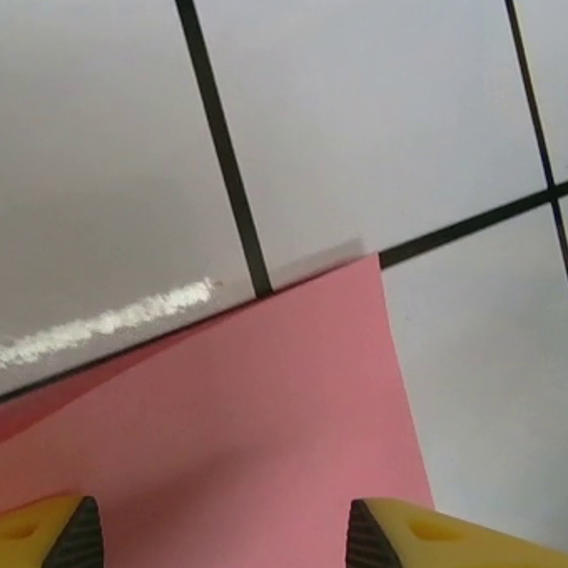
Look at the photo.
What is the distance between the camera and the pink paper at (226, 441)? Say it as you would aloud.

eleven centimetres

